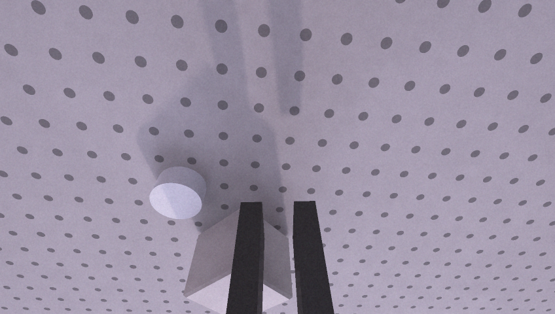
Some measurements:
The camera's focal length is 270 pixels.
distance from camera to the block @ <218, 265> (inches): 5.0
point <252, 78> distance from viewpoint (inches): 4.2
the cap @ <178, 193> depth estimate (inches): 4.9
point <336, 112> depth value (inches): 4.6
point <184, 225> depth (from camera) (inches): 6.1
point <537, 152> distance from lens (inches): 5.2
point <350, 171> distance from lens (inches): 5.3
